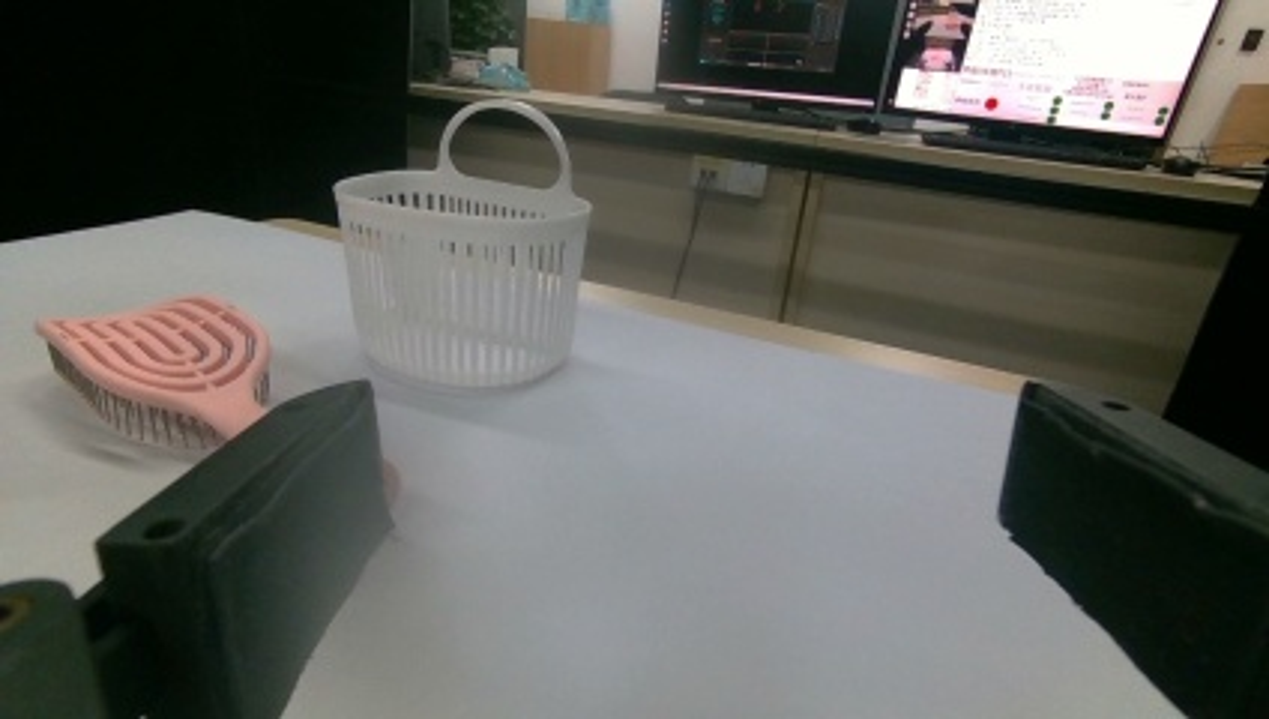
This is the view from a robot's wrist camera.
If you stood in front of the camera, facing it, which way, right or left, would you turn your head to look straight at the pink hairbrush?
right

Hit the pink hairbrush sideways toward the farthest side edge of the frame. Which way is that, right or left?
right

